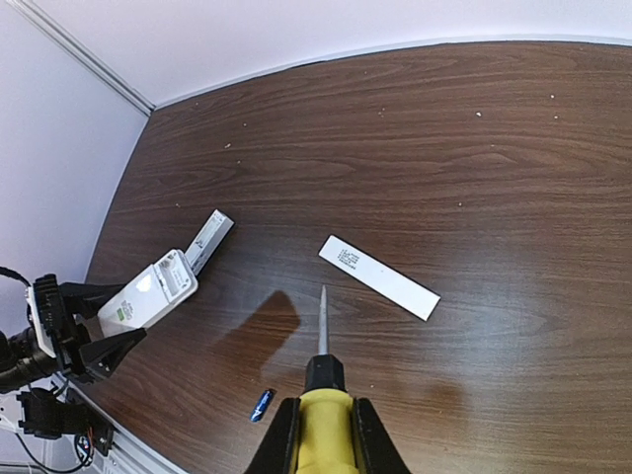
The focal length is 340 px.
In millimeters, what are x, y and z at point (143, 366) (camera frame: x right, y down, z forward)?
(-288, 214, 464)

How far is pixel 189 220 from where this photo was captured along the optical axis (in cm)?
53.7

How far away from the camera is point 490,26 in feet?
1.361

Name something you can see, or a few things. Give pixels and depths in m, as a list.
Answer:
- screwdriver (324,373): 0.100 m

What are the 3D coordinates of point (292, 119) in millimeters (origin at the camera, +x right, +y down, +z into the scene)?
(-46, -187, 523)

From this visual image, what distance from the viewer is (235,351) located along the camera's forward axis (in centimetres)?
40.6

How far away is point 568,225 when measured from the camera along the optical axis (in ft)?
0.964

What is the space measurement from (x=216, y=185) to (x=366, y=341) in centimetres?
35.6

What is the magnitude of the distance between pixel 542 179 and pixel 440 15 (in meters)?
0.310

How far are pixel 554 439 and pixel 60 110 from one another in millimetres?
1045

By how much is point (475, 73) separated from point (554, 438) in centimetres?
47.0

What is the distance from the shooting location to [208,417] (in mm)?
384

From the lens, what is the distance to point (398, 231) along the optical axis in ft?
1.237

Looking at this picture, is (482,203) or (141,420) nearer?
(482,203)

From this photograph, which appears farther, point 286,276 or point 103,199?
point 103,199

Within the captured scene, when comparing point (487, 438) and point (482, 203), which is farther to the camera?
point (482, 203)

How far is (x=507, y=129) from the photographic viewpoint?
0.364 meters

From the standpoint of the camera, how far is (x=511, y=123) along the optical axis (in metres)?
0.364
